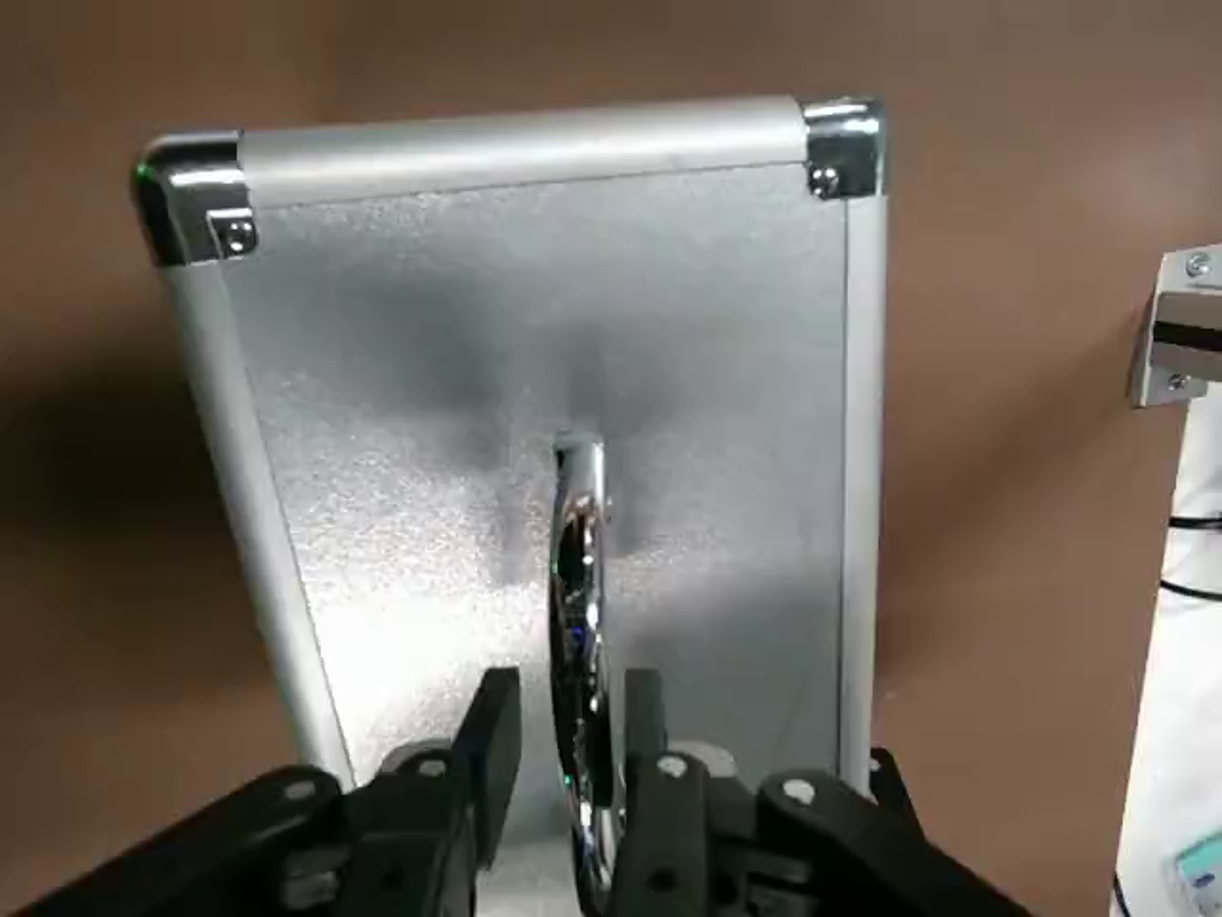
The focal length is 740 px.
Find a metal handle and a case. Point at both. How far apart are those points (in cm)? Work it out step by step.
Metal handle: pixel (579, 520), depth ≈ 14.6 cm
Case: pixel (413, 304), depth ≈ 15.0 cm
Offset across the image ≈ 5.5 cm
Depth offset = 15.0 - 14.6 = 0.4 cm
Distance = √(offset across the image² + depth offset²) = √(5.5² + 0.4²) = 5.5 cm
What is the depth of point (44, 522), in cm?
29.8
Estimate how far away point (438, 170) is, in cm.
14.5
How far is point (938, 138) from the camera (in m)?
0.322
